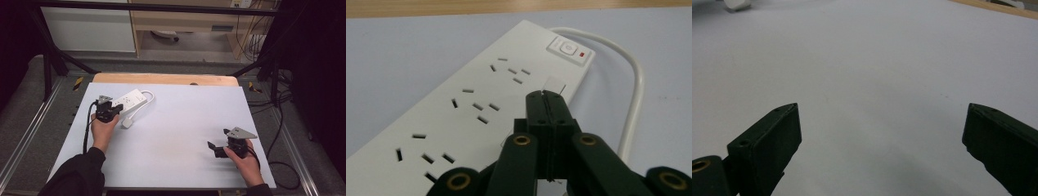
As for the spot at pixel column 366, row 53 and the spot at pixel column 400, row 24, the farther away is the spot at pixel column 400, row 24.
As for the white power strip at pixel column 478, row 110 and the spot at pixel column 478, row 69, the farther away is the spot at pixel column 478, row 69.
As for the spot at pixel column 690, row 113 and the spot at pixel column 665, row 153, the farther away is the spot at pixel column 690, row 113.
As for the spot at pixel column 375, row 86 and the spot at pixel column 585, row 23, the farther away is the spot at pixel column 585, row 23.
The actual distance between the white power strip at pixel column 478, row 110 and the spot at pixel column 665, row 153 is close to fifteen centimetres.
